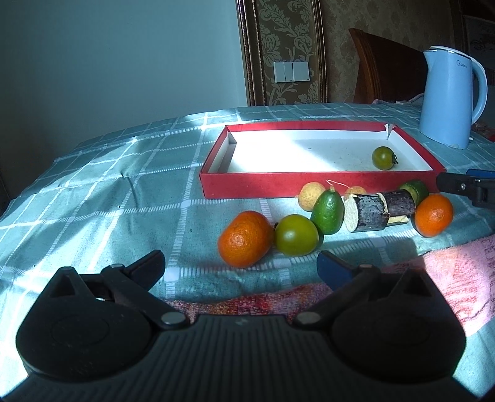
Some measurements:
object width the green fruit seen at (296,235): 3.5 centimeters
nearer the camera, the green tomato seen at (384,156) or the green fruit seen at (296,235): The green fruit
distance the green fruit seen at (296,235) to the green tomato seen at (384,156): 20.2 centimeters
